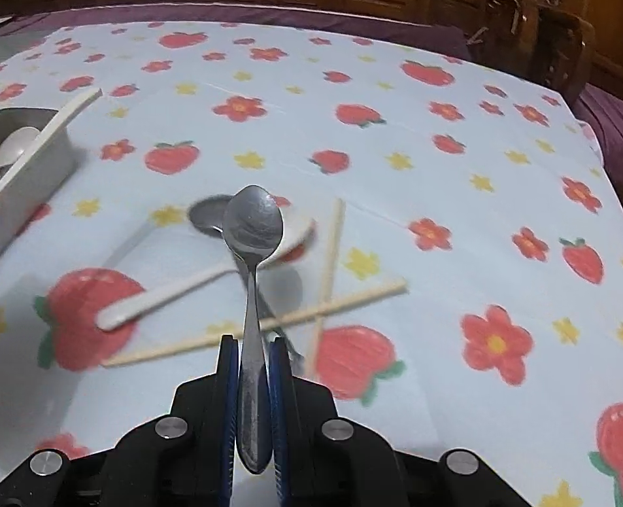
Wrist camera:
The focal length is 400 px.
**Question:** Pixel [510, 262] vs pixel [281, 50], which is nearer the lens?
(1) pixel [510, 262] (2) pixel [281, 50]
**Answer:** 1

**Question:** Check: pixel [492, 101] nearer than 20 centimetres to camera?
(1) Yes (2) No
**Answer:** 2

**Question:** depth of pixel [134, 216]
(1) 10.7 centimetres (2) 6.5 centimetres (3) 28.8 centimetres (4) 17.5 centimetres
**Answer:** 3

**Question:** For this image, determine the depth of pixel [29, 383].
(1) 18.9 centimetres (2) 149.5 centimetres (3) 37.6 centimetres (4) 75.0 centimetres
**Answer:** 1

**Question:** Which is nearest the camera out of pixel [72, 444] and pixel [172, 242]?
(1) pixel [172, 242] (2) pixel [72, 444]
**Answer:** 2

